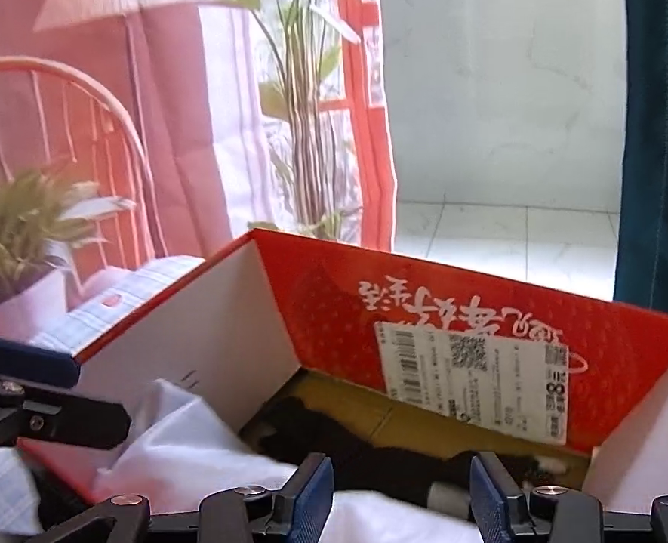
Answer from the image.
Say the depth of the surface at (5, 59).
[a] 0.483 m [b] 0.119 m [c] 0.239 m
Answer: [a]
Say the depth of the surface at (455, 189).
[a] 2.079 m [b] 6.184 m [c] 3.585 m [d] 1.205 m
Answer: [a]
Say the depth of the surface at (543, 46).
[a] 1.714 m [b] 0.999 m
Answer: [a]
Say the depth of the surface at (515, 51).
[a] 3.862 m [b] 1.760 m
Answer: [b]
